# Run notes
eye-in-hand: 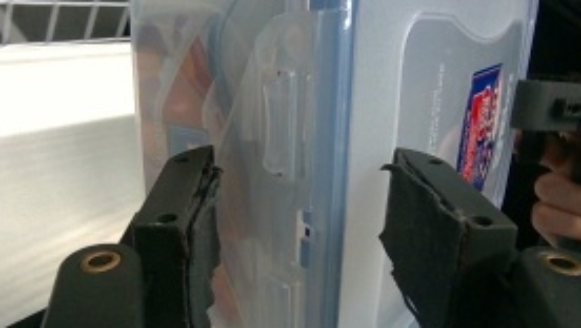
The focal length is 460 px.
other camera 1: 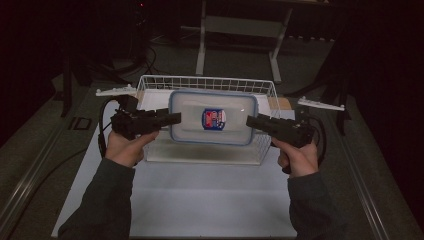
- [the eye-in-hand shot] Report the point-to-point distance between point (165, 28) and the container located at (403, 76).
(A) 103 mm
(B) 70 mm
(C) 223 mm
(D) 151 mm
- B
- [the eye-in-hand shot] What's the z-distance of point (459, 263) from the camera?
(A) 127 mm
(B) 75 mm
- B
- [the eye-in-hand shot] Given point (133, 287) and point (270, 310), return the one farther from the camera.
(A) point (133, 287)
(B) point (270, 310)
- B
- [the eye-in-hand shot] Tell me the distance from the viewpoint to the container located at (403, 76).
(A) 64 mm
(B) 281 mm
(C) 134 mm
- C
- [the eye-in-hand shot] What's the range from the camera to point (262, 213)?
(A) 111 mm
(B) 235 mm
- A
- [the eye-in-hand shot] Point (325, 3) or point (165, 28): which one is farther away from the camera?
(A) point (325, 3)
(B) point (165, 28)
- B
